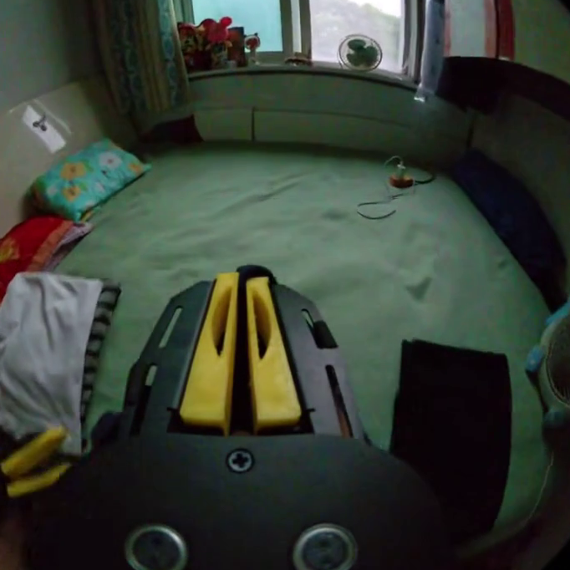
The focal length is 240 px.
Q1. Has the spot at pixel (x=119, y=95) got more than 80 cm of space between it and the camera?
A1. yes

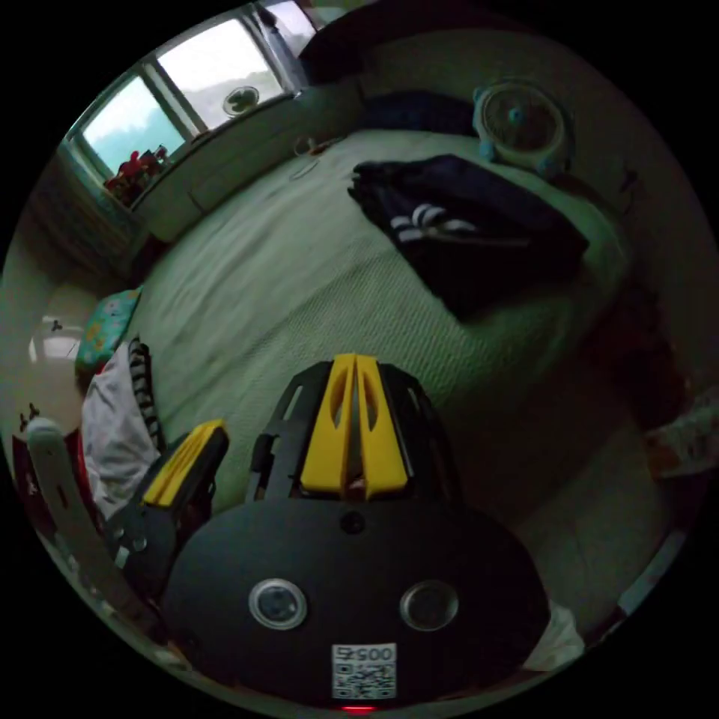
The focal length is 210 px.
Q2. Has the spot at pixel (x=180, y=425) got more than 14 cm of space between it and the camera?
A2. yes

